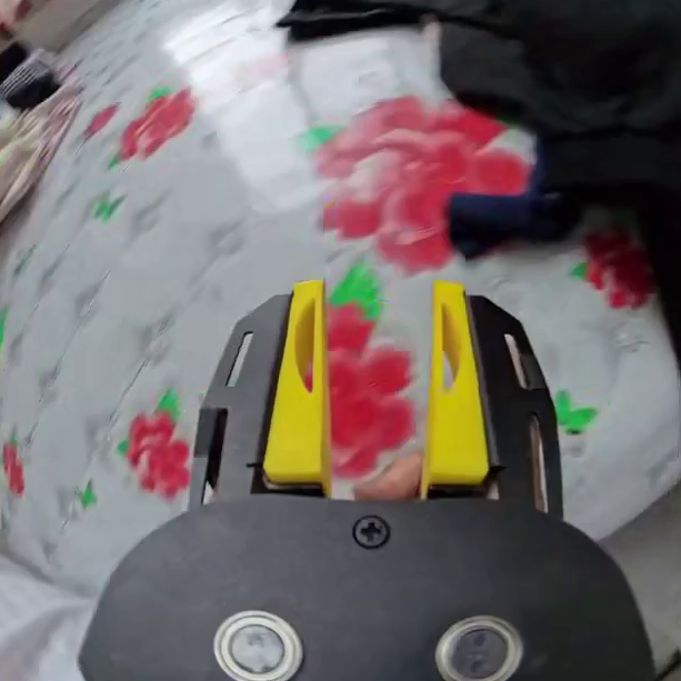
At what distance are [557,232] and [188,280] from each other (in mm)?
384

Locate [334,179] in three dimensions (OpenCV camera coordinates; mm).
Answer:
(-8, -169, 300)

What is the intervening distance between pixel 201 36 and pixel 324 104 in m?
0.460

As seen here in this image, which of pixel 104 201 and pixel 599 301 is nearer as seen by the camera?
pixel 599 301

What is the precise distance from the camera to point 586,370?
234 millimetres

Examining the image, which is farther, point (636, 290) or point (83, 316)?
point (83, 316)

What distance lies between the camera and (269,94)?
13.52 inches

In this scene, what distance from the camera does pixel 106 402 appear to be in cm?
31.4

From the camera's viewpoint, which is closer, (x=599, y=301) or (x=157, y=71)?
(x=599, y=301)

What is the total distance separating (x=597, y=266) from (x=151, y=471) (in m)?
0.507

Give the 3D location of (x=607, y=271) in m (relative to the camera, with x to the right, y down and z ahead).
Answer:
(0.269, -0.059, 0.237)

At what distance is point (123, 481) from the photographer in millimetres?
295

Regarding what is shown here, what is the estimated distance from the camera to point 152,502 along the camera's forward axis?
0.285 metres

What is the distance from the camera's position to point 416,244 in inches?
10.82

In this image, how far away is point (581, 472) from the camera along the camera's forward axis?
0.730 ft

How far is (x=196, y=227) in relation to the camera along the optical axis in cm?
32.4

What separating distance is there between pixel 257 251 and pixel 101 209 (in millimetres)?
307

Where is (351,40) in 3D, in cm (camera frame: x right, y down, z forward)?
(0.9, -46.2, 33.9)

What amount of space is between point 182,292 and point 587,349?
412mm

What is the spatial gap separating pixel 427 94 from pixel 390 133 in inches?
3.44

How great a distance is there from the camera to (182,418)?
292 mm
